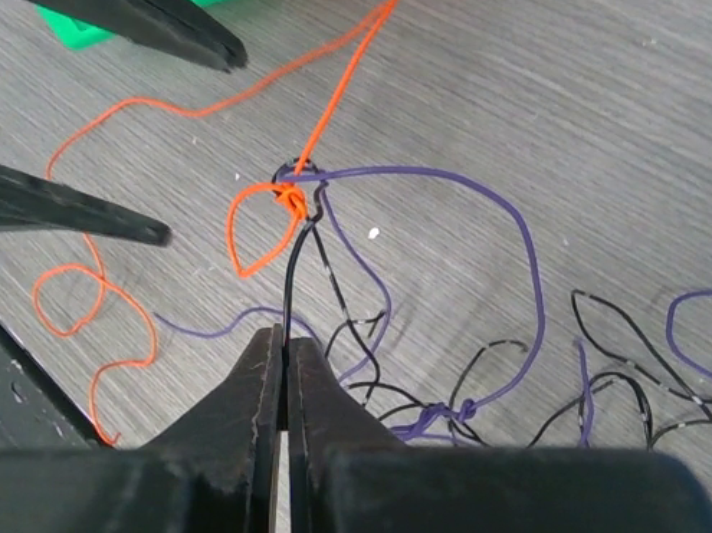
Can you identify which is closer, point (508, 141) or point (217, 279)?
point (508, 141)

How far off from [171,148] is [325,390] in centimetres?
26.5

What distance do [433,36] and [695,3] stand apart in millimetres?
99

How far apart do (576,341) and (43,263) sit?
306mm

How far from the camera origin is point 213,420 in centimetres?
8.8

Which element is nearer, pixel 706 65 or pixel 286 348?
pixel 286 348

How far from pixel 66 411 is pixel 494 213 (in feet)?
0.902

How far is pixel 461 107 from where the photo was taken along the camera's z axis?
276mm

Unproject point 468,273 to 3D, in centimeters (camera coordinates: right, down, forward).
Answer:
(4.8, 0.3, 27.4)

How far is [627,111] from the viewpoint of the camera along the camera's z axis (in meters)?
0.252

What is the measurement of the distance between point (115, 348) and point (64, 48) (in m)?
0.188

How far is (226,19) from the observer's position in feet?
1.059

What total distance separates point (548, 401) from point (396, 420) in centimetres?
6.7

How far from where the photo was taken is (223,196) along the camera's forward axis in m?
0.322

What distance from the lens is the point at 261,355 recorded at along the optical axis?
0.397 feet

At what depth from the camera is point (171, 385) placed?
0.333m

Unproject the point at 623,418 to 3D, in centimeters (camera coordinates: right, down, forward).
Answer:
(10.3, 6.0, 25.1)

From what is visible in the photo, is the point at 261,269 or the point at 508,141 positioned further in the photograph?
the point at 261,269

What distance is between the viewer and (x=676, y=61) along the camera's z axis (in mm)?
246

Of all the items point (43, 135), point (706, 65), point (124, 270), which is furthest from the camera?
point (43, 135)

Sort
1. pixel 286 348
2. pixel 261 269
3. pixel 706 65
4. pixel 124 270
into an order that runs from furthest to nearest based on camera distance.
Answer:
1. pixel 124 270
2. pixel 261 269
3. pixel 706 65
4. pixel 286 348

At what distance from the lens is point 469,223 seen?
274 mm

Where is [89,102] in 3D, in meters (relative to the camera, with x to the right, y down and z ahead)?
(-0.159, -0.098, 0.359)
